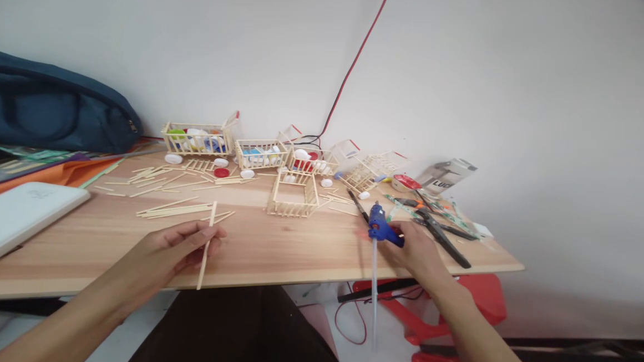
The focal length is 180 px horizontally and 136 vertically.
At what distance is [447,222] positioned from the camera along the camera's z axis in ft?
1.796

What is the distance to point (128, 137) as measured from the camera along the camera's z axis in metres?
0.311

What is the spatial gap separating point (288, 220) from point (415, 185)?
495mm

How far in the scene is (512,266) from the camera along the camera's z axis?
478mm

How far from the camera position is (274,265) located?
0.275 metres

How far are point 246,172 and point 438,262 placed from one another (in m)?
0.424

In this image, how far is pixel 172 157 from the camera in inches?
14.11

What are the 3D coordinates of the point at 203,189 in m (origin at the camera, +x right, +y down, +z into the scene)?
(-0.245, 0.024, 0.341)

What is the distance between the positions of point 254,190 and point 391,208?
374 mm

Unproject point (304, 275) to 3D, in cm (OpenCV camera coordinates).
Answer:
(-2.8, 19.8, 28.0)

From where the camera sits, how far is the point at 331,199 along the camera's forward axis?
45.5 cm

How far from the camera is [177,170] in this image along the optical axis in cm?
35.6

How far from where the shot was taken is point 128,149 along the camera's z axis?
0.328 meters

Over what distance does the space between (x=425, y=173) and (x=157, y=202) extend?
0.777 metres

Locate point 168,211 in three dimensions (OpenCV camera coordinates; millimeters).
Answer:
(-261, 69, 276)

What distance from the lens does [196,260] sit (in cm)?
22.7

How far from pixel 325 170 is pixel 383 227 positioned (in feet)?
0.738

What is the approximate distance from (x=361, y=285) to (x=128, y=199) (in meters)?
1.116

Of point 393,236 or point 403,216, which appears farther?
point 403,216
